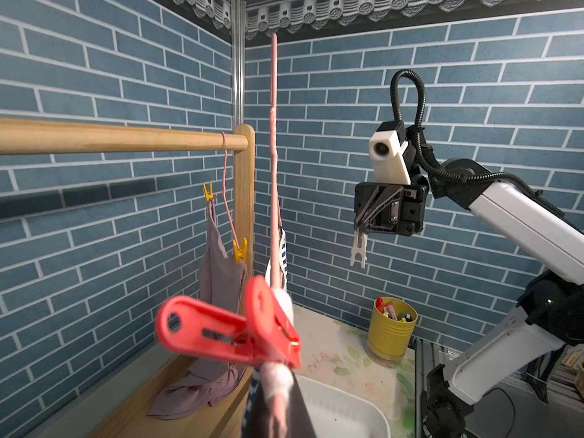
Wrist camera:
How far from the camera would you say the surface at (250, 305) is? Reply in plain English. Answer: From where the picture was taken, the surface at (250, 305) is about 7.5 cm away.
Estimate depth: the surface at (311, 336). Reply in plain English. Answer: Along the camera's viewing axis, the surface at (311, 336) is 79.2 cm out.
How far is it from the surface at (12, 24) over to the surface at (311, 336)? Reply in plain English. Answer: Straight-line distance, the surface at (12, 24) to the surface at (311, 336): 92.0 cm.
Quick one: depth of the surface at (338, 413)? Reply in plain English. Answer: The distance between the camera and the surface at (338, 413) comes out to 55.6 cm.
